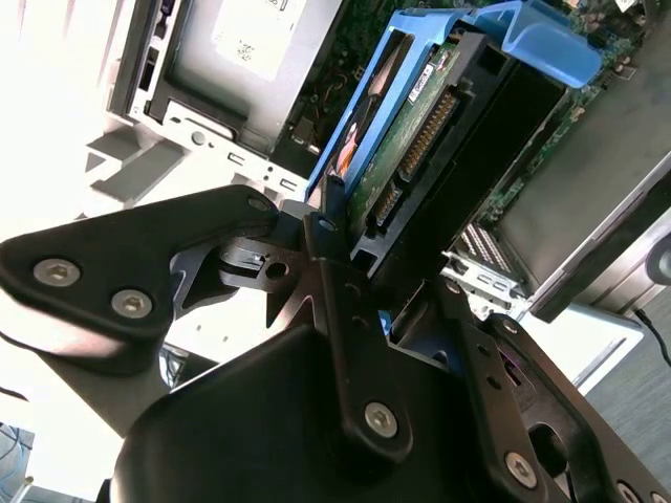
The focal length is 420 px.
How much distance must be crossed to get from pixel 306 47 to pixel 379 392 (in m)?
0.23

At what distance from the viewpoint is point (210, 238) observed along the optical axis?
9.6 centimetres

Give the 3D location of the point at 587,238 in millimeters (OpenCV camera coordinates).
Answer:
(186, -8, 303)

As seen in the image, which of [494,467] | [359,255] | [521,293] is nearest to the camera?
[494,467]

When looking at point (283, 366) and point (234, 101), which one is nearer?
point (283, 366)

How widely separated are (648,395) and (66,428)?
7.839 feet

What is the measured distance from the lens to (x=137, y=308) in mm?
71

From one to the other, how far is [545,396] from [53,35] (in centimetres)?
49.1

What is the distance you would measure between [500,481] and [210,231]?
2.97 inches

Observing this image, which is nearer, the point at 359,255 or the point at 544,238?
the point at 359,255

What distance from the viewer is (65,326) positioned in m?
0.07

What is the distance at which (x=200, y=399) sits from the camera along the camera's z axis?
0.06 metres

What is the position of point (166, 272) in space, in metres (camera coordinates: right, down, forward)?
(-0.033, 0.005, 0.080)

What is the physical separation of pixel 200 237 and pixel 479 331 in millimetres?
71

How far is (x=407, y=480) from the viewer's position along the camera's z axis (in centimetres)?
6.7

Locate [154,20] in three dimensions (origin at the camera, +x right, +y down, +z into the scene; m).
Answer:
(-0.103, -0.131, 0.235)

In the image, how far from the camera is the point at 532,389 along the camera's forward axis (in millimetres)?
102

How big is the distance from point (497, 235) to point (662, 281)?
245 mm

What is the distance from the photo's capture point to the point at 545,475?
0.07 metres

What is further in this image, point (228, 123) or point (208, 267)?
point (228, 123)

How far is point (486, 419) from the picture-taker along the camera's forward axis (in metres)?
0.08

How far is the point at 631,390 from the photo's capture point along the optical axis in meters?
1.83

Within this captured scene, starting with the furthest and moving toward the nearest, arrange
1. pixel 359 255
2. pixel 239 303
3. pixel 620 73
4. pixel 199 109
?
pixel 239 303, pixel 620 73, pixel 199 109, pixel 359 255
